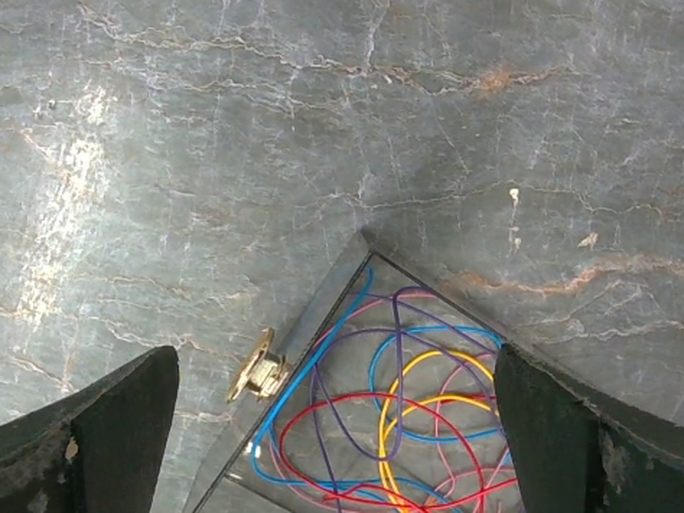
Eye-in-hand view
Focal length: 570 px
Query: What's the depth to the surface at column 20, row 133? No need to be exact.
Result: It's 27 cm away.
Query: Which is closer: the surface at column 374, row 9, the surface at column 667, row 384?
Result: That's the surface at column 374, row 9.
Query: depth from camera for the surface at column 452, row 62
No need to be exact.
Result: Around 28 cm.
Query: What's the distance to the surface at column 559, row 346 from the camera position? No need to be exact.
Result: Around 31 cm.
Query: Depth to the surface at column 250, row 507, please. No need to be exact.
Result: 31 cm, roughly.
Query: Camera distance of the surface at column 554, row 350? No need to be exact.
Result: Depth: 31 cm.
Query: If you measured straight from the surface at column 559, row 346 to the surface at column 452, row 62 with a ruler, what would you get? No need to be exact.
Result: That's roughly 16 cm.
